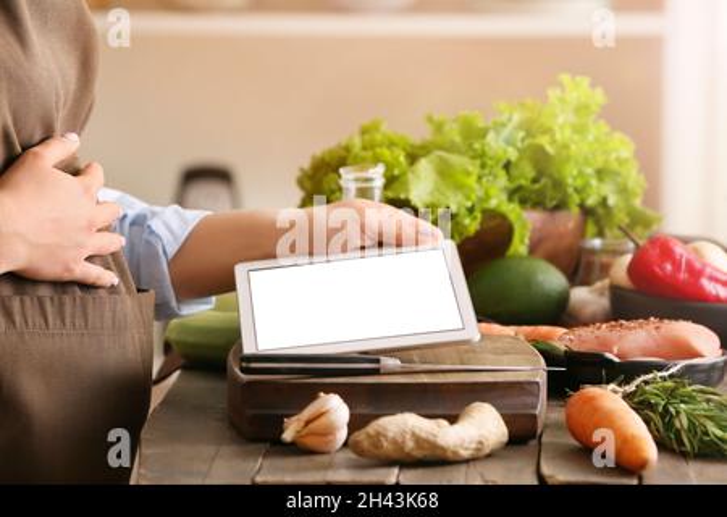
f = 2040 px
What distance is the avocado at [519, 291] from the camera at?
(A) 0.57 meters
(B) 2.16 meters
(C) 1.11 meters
B
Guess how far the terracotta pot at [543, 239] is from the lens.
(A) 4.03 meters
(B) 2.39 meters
B
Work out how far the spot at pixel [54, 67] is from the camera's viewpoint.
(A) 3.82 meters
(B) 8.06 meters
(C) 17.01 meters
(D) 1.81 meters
D
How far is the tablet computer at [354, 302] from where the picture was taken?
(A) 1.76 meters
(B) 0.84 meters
A
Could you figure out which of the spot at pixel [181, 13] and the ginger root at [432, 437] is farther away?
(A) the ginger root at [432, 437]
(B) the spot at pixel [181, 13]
B
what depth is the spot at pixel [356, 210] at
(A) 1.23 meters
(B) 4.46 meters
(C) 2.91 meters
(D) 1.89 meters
D
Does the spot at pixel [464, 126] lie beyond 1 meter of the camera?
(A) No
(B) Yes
B
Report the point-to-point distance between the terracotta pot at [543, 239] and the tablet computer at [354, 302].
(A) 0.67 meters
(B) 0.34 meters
A
